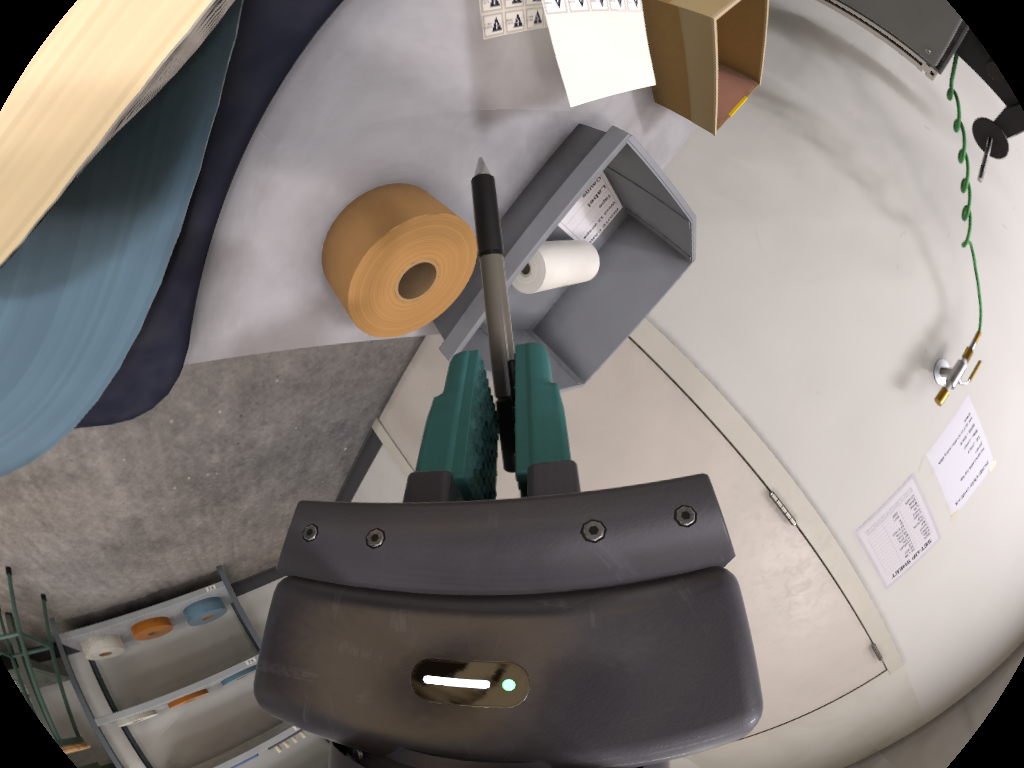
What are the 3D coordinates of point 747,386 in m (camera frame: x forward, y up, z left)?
(0.710, -0.006, -0.566)

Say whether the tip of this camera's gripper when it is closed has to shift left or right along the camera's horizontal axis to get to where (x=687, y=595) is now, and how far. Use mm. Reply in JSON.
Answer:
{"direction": "right", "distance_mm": 31}

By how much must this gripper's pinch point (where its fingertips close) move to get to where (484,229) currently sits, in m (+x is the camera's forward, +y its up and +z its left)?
(0.004, 0.065, 0.009)

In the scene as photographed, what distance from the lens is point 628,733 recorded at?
30mm

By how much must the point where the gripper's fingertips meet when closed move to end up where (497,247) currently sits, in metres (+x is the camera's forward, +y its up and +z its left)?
(0.005, 0.057, 0.004)

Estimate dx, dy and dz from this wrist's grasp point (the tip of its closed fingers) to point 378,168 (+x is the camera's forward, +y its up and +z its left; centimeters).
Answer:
(8.5, 16.4, 9.8)

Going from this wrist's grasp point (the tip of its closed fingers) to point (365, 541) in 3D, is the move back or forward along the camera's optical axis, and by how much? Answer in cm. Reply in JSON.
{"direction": "back", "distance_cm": 6.9}

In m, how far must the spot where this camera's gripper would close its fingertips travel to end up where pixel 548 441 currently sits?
0.050

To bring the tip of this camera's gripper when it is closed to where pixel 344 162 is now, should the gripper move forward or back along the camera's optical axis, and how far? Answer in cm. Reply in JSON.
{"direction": "forward", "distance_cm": 6.1}

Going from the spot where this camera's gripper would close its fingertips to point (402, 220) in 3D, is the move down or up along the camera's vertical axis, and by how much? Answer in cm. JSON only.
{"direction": "up", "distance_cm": 11.1}

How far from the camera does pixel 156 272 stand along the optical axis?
0.333 ft

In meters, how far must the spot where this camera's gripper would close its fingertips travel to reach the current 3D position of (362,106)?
0.212

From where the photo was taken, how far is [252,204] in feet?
0.542

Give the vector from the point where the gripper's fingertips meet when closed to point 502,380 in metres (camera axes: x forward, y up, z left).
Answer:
(0.005, 0.002, 0.001)

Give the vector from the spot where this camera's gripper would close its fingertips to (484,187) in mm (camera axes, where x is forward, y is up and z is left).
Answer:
(3, 86, 10)

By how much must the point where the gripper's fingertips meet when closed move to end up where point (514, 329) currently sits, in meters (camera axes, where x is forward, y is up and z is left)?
(0.456, 0.093, -0.006)

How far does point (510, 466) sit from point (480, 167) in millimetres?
132

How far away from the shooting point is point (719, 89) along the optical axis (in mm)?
288
